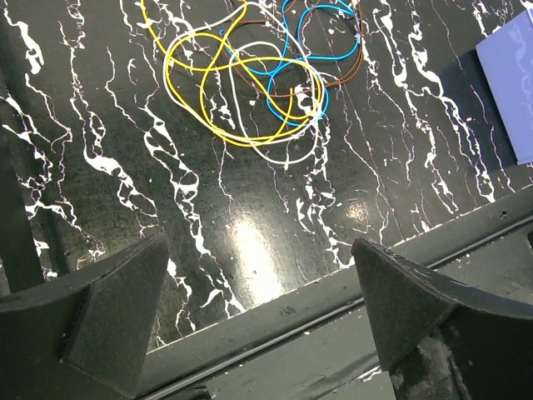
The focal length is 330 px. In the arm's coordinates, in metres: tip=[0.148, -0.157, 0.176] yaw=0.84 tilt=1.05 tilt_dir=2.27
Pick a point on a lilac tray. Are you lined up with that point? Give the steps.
Lilac tray: at (505, 52)
Going straight down, the gripper lands at: (224, 251)
Gap right in the image: about 0.326 m
Gap up in the image: about 0.240 m
Image right, in the arm's axes = (cos(yaw), sin(yaw)) = (cos(0.84), sin(0.84)) = (0.667, 0.745)
Image up, in the arm's axes = (-sin(yaw), cos(yaw)) = (-0.745, 0.667)
Move = gap right * image right + gap up * image up = 0.326 * (0.667, 0.745) + 0.240 * (-0.745, 0.667) = (0.039, 0.403) m
New position = tip + move = (0.148, -0.157) + (0.039, 0.403) = (0.187, 0.246) m
Length of the move = sqrt(0.039^2 + 0.403^2) = 0.405 m
Lined up (within 0.02 m)? 0.405 >= 0.02, so no
